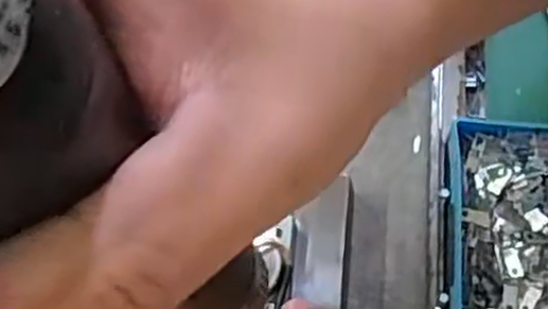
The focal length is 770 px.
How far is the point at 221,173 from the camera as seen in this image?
116 millimetres

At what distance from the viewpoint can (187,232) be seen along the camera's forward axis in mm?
111

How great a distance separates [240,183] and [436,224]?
224 millimetres

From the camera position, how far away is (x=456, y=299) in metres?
0.316

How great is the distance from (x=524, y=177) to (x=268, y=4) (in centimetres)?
23.3

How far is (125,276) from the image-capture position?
0.105 metres

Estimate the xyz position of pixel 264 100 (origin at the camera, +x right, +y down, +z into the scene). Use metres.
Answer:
(-0.001, -0.009, 0.124)

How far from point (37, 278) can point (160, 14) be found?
0.134 feet

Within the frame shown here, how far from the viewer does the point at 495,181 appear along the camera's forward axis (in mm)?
335

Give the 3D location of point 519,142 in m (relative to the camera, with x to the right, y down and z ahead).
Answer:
(0.110, -0.005, 0.337)

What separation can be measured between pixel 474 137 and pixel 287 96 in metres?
0.234

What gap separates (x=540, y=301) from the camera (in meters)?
0.318

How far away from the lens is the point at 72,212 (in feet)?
0.345

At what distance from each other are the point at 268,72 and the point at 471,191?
22.9 centimetres

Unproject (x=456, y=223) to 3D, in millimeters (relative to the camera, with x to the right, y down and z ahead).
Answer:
(78, 30, 329)

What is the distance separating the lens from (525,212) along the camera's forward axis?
32.9 cm

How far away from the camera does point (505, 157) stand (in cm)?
33.7
